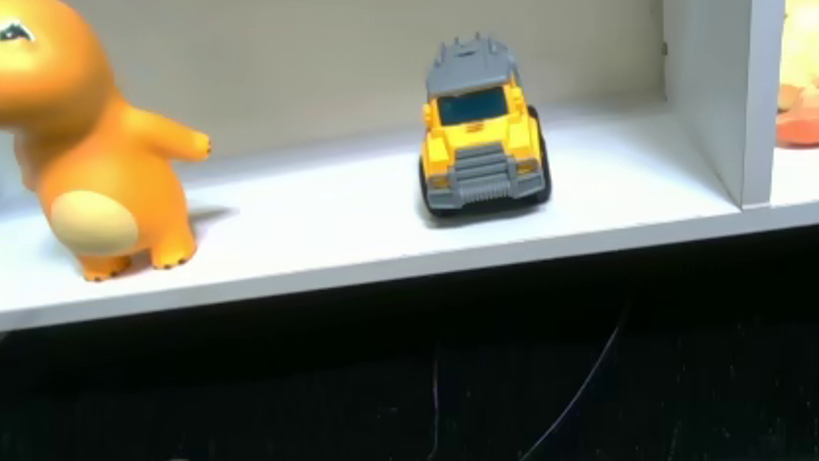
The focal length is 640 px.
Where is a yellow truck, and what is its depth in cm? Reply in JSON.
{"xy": [483, 129], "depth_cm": 30.7}
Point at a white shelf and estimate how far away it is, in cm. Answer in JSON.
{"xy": [315, 237], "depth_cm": 33.7}
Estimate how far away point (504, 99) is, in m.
0.318
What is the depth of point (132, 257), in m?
0.347
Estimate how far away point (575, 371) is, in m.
0.353
